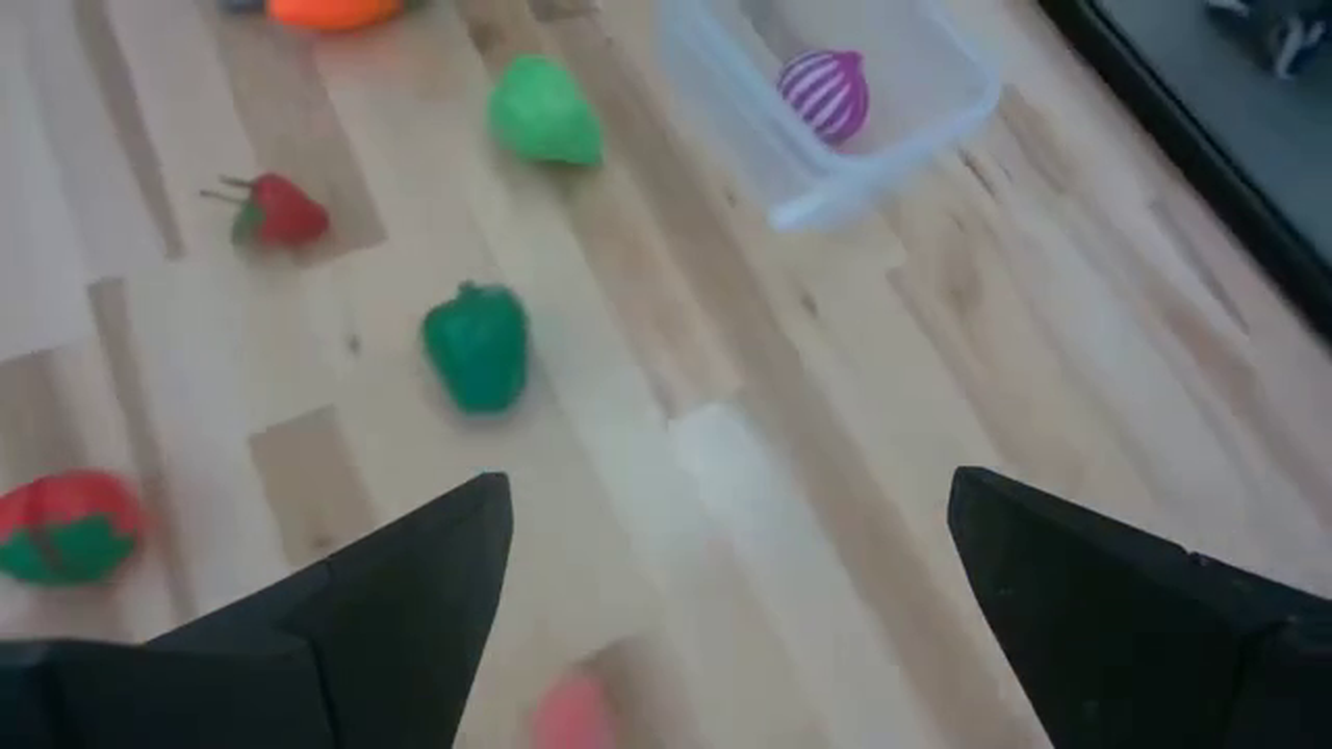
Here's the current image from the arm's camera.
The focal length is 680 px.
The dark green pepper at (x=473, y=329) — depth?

~11.3 inches.

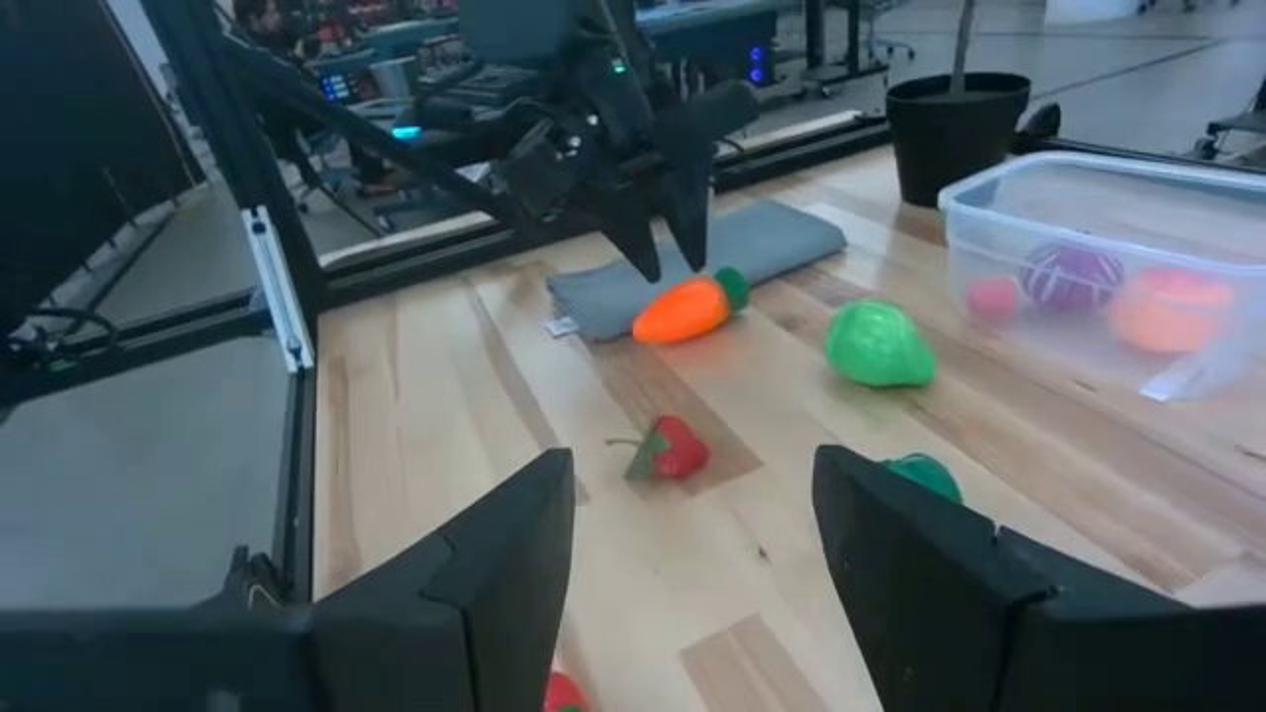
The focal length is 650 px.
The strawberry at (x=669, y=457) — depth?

~12.9 inches.

